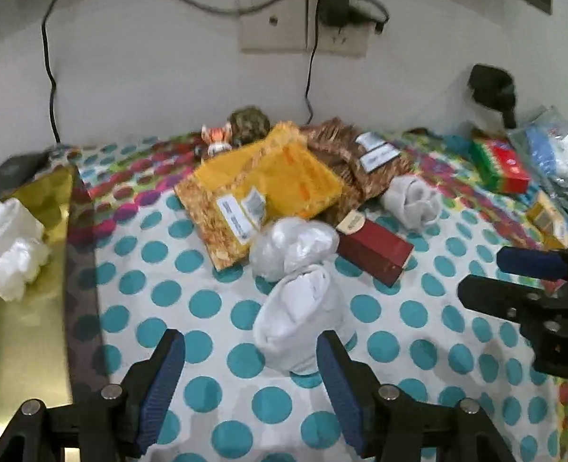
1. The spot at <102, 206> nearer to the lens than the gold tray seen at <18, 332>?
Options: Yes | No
No
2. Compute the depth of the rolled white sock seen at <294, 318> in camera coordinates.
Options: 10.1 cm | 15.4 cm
15.4 cm
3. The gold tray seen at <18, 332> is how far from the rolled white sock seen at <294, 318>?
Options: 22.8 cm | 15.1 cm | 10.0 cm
22.8 cm
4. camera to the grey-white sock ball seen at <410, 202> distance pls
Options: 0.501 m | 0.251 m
0.251 m
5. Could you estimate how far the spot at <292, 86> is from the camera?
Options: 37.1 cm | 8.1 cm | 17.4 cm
37.1 cm
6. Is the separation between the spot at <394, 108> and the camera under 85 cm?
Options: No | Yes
Yes
